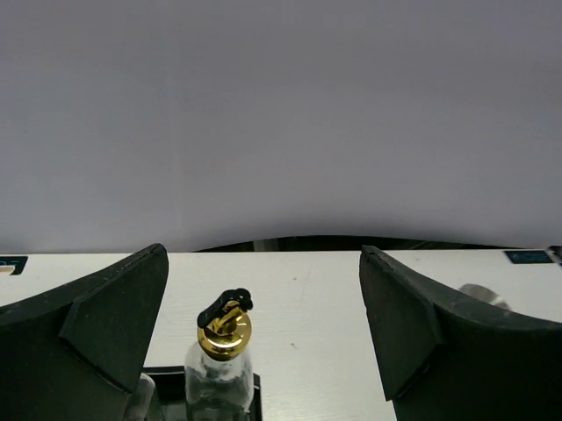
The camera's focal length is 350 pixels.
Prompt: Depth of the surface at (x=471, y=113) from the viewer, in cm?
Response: 48.2 centimeters

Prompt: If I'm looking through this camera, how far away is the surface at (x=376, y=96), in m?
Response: 0.446 meters

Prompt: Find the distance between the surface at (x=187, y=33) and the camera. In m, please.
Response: 0.360 meters

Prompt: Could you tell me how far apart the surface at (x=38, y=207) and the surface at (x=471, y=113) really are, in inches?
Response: 24.6 inches

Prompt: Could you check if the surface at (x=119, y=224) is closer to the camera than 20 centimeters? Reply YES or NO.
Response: NO

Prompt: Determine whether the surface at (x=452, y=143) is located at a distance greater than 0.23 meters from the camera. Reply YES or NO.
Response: YES

